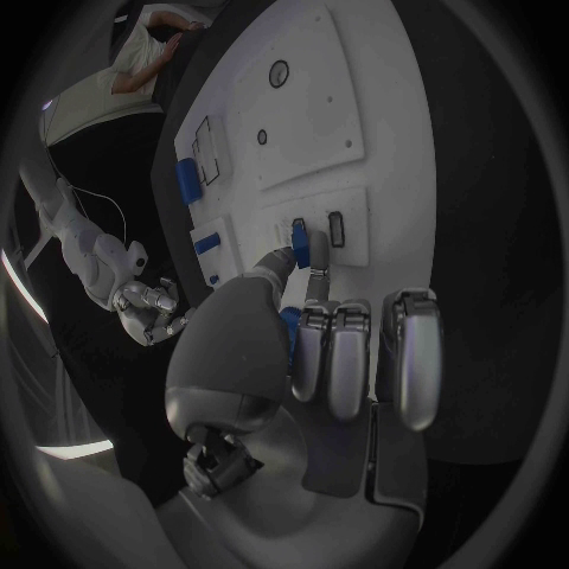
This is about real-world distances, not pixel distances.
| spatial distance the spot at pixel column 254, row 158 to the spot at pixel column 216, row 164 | 5.6 cm. |
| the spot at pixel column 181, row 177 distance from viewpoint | 20.7 cm. |
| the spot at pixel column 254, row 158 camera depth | 14.4 cm. |
